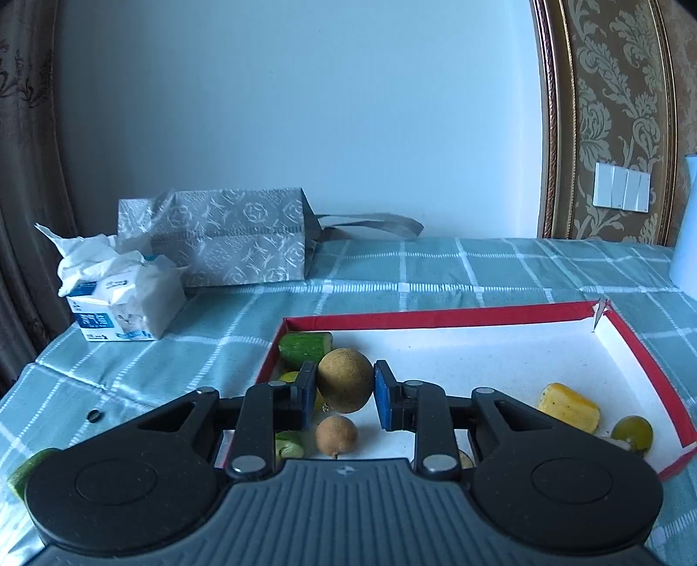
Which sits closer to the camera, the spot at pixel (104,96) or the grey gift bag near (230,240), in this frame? Of the spot at pixel (104,96) and the grey gift bag near (230,240), the shallower in depth is the grey gift bag near (230,240).
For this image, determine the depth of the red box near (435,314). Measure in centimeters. Relative to the camera, the red box near (435,314) sits at a depth of 28cm.
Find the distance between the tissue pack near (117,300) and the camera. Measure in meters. The tissue pack near (117,300) sits 0.29m from the camera.
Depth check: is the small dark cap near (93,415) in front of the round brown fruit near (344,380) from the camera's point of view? nope
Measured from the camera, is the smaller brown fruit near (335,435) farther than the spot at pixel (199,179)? nope
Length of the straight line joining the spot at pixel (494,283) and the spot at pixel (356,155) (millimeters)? The direct distance between the spot at pixel (494,283) and the spot at pixel (356,155) works out to 398mm.
